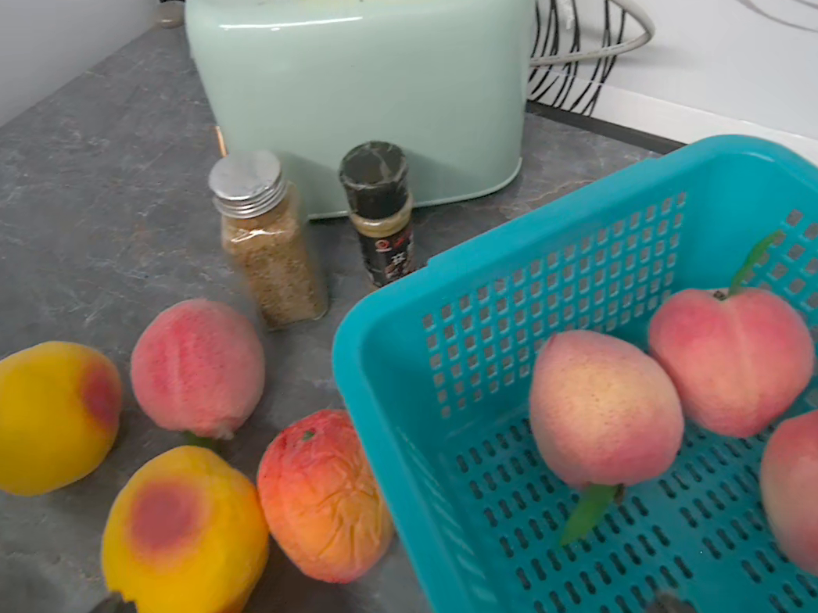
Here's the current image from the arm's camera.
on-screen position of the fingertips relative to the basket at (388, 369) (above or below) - Below.
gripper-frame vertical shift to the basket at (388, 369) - 68 millimeters down.
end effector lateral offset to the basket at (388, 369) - 3 millimeters to the left.
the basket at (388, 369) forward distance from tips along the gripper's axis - 145 millimeters.
